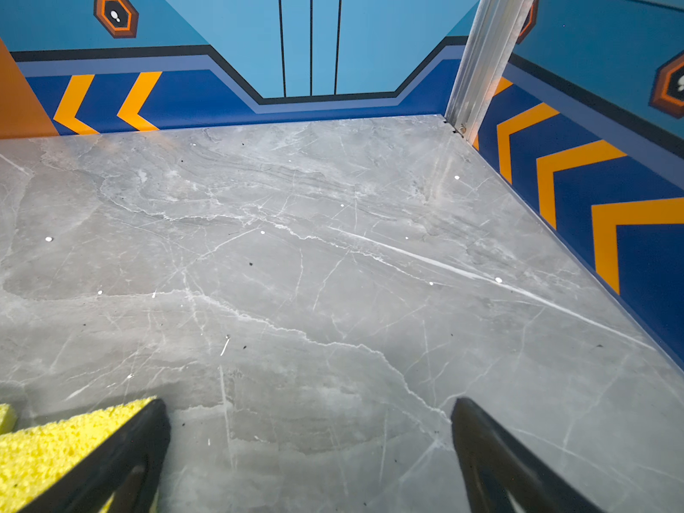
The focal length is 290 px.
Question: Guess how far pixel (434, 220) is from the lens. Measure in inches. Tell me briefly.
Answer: Approximately 10.9 inches.

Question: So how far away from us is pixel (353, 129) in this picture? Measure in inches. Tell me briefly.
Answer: 15.0 inches.

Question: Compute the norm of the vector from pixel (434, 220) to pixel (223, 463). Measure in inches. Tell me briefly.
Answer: Straight line: 9.3 inches.

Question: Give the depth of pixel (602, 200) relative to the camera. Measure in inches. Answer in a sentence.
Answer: The depth is 11.9 inches.

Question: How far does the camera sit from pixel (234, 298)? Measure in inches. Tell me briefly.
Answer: Approximately 8.0 inches.

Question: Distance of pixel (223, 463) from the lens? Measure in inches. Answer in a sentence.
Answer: The depth is 5.6 inches.

